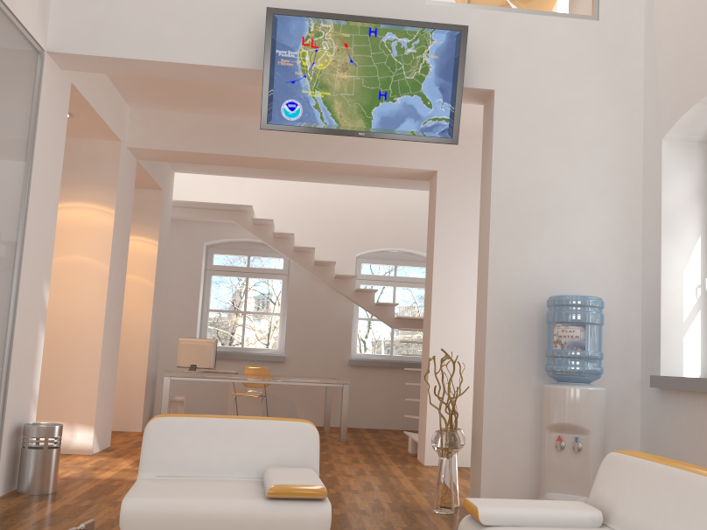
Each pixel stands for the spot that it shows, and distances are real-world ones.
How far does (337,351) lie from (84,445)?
4.93 meters

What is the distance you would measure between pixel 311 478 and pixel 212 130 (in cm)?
502

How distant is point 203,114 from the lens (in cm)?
793

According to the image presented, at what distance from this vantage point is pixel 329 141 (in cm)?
798

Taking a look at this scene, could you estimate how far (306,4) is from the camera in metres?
5.57

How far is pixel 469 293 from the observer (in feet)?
25.9

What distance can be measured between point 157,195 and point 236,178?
2.19 m

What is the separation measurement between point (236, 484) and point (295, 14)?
313cm

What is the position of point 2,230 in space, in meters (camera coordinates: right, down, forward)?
(-2.19, -0.22, 4.92)

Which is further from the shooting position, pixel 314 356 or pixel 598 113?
pixel 314 356

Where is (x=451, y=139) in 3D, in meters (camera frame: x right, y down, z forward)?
(0.69, -0.88, 5.44)

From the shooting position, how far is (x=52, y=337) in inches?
291

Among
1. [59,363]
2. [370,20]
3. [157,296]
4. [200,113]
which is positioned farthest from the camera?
[157,296]

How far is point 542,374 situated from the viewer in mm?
5363

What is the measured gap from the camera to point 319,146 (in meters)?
7.97

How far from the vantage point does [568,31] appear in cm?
568

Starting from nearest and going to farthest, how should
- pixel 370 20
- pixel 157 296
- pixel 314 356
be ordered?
pixel 370 20 < pixel 157 296 < pixel 314 356

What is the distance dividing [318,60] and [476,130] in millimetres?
2978

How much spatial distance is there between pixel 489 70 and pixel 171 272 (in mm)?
7250

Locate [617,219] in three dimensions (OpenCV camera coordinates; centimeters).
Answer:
(190, -33, 553)

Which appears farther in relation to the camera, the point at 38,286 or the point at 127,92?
the point at 127,92

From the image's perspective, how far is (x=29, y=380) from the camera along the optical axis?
5.51 metres

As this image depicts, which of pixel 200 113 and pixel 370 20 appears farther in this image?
pixel 200 113
